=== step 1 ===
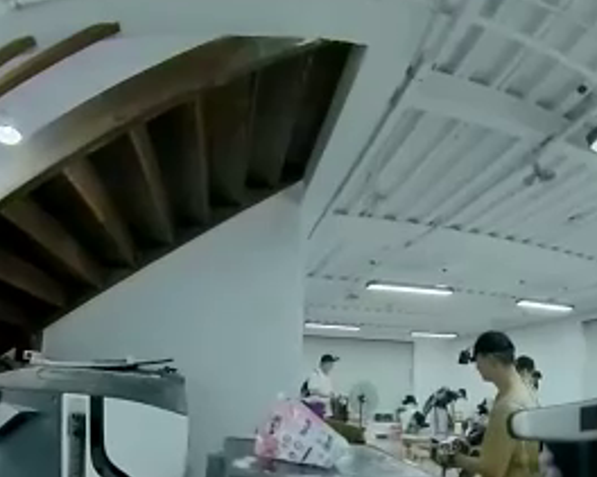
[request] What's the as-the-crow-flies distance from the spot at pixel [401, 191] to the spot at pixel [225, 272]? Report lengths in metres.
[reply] 1.6 m
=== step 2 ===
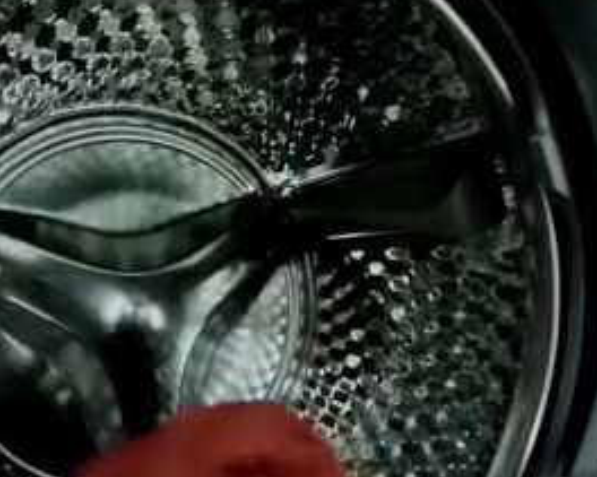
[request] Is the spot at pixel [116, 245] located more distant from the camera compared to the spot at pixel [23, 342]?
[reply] Yes
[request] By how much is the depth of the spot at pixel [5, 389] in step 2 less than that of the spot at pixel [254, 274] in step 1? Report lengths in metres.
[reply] 2.1 m
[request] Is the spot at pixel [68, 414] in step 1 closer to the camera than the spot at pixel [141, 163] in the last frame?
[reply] No
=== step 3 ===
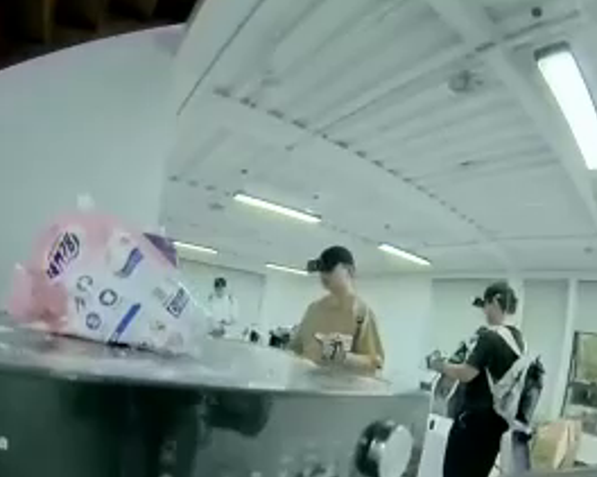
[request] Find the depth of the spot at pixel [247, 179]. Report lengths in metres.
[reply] 4.0 m
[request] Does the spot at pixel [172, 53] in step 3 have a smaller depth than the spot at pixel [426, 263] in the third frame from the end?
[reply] Yes
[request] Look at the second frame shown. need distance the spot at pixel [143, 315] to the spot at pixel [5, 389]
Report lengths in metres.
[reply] 0.2 m
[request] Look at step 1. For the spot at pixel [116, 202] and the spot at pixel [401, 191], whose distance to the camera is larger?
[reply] The spot at pixel [401, 191]
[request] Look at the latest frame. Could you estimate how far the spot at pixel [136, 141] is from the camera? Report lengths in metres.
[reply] 1.6 m
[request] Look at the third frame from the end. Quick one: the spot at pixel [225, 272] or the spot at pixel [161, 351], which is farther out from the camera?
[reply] The spot at pixel [225, 272]
